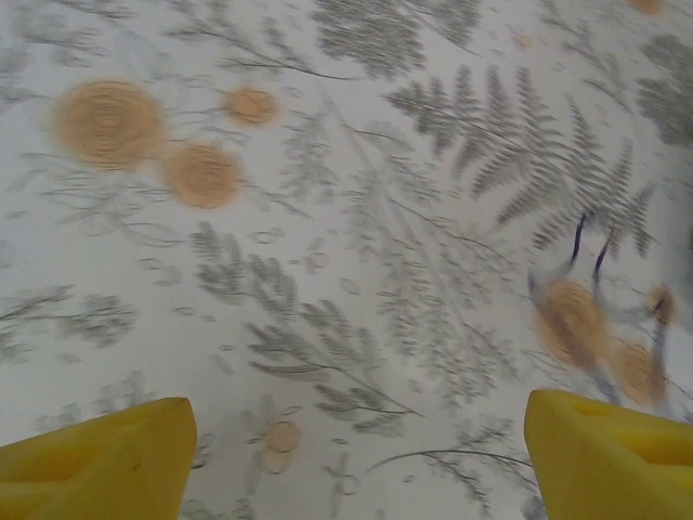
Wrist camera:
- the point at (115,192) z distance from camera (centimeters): 15.8
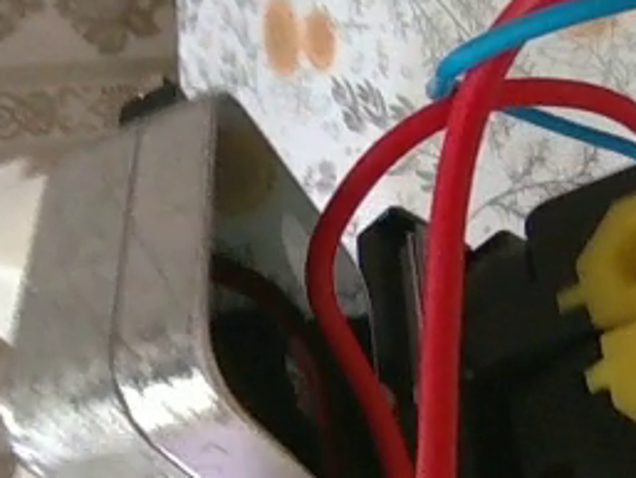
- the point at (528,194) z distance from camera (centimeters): 33.4
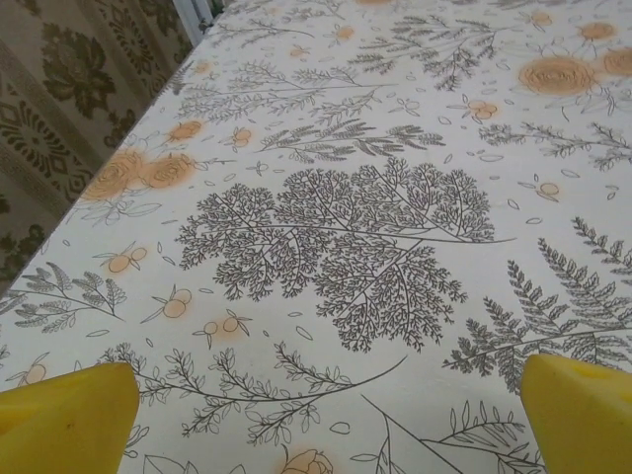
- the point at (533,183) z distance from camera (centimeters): 18.3
